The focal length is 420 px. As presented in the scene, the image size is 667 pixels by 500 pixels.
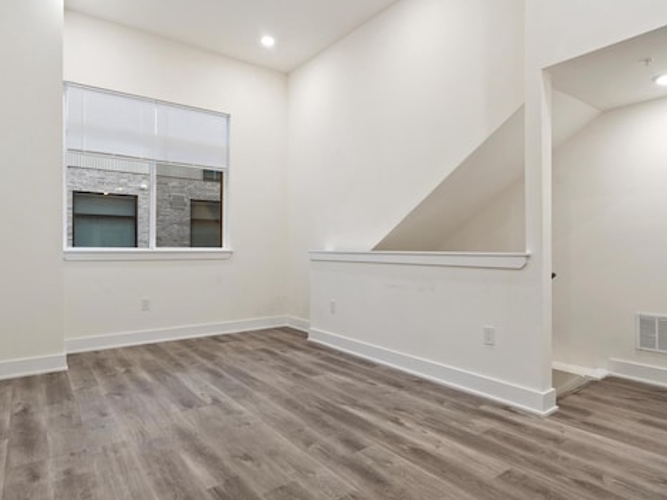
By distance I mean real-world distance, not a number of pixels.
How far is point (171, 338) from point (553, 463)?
4.14m

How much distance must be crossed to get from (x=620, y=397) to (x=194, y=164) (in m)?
4.86

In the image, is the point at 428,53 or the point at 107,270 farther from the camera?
the point at 107,270

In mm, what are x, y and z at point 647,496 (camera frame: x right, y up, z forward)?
(1320, -1035, 1692)

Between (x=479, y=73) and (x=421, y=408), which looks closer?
(x=421, y=408)

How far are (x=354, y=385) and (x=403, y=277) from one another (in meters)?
1.00

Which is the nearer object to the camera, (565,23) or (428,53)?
(565,23)

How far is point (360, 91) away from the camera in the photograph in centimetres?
449

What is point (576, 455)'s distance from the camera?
2.06 m

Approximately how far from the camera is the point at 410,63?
3882 mm

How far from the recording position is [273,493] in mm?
1834

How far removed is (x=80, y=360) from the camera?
163 inches

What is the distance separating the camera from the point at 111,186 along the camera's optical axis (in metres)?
4.87

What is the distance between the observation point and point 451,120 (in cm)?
347

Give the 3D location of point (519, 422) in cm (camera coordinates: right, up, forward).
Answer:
(112, -103, 247)

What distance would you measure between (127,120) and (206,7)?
148cm

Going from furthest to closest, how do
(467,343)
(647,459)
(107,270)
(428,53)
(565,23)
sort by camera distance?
(107,270)
(428,53)
(467,343)
(565,23)
(647,459)

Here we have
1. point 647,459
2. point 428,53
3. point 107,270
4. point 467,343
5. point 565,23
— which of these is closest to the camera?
point 647,459

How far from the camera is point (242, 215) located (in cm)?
550

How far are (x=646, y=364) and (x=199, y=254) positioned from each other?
4.60 metres

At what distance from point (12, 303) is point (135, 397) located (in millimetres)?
1480

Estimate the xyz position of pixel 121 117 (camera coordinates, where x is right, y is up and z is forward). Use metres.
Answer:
(-2.27, 1.44, 4.77)

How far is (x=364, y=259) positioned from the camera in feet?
13.3
